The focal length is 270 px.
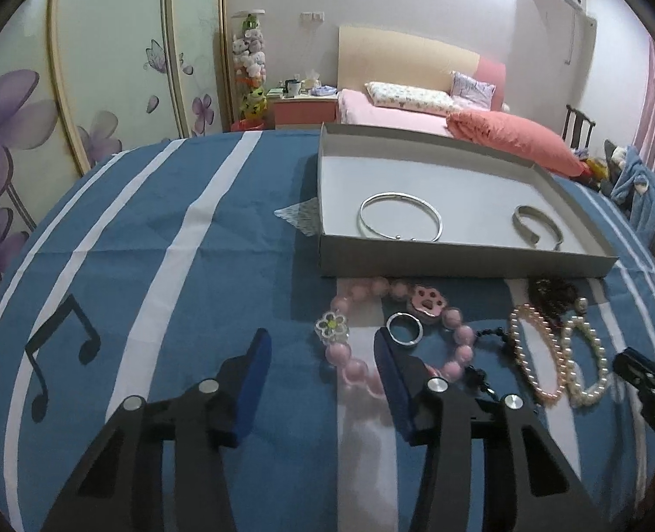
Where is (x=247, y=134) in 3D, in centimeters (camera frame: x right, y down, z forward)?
(-11.5, -19.1, 34.4)

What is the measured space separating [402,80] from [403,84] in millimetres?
42

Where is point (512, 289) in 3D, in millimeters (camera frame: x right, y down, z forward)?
(139, 17, 167)

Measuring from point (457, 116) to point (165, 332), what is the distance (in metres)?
1.630

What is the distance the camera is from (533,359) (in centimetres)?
12.9

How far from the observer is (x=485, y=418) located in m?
0.061

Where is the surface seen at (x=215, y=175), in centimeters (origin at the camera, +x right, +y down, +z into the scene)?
(-12.0, -9.8, 26.0)

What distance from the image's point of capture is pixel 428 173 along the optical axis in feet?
0.904

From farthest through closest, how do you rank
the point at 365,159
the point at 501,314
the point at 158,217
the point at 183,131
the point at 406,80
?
the point at 406,80
the point at 183,131
the point at 365,159
the point at 158,217
the point at 501,314

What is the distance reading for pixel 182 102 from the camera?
1103 mm

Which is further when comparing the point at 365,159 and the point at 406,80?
the point at 406,80

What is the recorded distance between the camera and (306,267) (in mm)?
175

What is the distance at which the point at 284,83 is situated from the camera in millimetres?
1740

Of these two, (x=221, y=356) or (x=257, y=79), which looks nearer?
(x=221, y=356)

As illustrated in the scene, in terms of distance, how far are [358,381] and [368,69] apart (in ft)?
7.198

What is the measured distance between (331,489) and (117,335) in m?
0.154

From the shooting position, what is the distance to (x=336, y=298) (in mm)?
151

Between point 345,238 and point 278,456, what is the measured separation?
0.116 metres

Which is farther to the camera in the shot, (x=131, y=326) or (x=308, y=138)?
(x=308, y=138)

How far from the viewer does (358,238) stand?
0.144m

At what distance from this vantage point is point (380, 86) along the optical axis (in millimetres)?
1584

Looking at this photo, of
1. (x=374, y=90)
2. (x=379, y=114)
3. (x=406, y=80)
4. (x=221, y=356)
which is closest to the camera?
(x=221, y=356)

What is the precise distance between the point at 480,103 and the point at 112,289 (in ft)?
8.011
